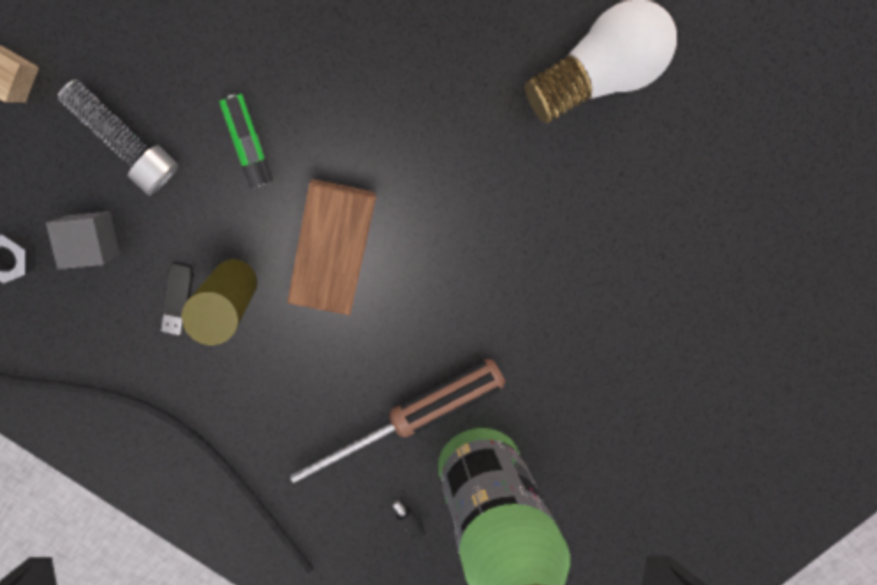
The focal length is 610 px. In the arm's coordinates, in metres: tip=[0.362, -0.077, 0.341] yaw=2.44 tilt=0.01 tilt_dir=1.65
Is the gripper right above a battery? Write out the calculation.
Battery: pixel (245, 140)
Where the gripper would land: (347, 242)
Offset right in the picture: about -0.058 m
Offset up in the picture: about 0.056 m
Picture right, in the arm's axes = (cos(yaw), sin(yaw)) = (cos(2.44), sin(2.44)) = (-0.764, 0.645)
Picture up, in the arm's axes = (-sin(yaw), cos(yaw)) = (-0.645, -0.764)
Move = offset right * picture right + offset up * picture up = -0.058 * (-0.764, 0.645) + 0.056 * (-0.645, -0.764) = (0.008, -0.080) m
Target = tip + move = (0.362, -0.077) + (0.008, -0.080) = (0.370, -0.157) m
Length of the move = sqrt(0.008^2 + (-0.080)^2) = 0.080 m
Lined up (within 0.02 m)? 0.080 >= 0.02, so no
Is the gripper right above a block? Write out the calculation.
Block: pixel (331, 247)
Where the gripper would land: (347, 242)
Offset right in the picture: about -0.009 m
Offset up in the picture: about -0.003 m
Picture right, in the arm's axes = (cos(yaw), sin(yaw)) = (cos(2.44), sin(2.44)) = (-0.764, 0.645)
Picture up, in the arm's axes = (-sin(yaw), cos(yaw)) = (-0.645, -0.764)
Move = offset right * picture right + offset up * picture up = -0.009 * (-0.764, 0.645) + (-0.003) * (-0.645, -0.764) = (0.009, -0.004) m
Target = tip + move = (0.362, -0.077) + (0.009, -0.004) = (0.371, -0.081) m
Length of the move = sqrt(0.009^2 + (-0.004)^2) = 0.010 m
Lined up (within 0.02 m)? 0.010 < 0.02, so yes
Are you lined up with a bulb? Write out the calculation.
Bulb: pixel (608, 59)
Where the gripper would land: (347, 242)
Offset right in the picture: about 0.132 m
Offset up in the picture: about 0.096 m
Picture right, in the arm's axes = (cos(yaw), sin(yaw)) = (cos(2.44), sin(2.44)) = (-0.764, 0.645)
Picture up, in the arm's axes = (-sin(yaw), cos(yaw)) = (-0.645, -0.764)
Move = offset right * picture right + offset up * picture up = 0.132 * (-0.764, 0.645) + 0.096 * (-0.645, -0.764) = (-0.163, 0.012) m
Target = tip + move = (0.362, -0.077) + (-0.163, 0.012) = (0.199, -0.065) m
Length of the move = sqrt((-0.163)^2 + 0.012^2) = 0.163 m
Lined up (within 0.02 m)? 0.163 >= 0.02, so no
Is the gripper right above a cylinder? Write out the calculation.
Cylinder: pixel (221, 302)
Where the gripper would land: (347, 242)
Offset right in the picture: about -0.065 m
Offset up in the picture: about -0.021 m
Picture right, in the arm's axes = (cos(yaw), sin(yaw)) = (cos(2.44), sin(2.44)) = (-0.764, 0.645)
Picture up, in the arm's axes = (-sin(yaw), cos(yaw)) = (-0.645, -0.764)
Move = offset right * picture right + offset up * picture up = -0.065 * (-0.764, 0.645) + (-0.021) * (-0.645, -0.764) = (0.063, -0.026) m
Target = tip + move = (0.362, -0.077) + (0.063, -0.026) = (0.425, -0.103) m
Length of the move = sqrt(0.063^2 + (-0.026)^2) = 0.068 m
Lined up (within 0.02 m)? 0.068 >= 0.02, so no
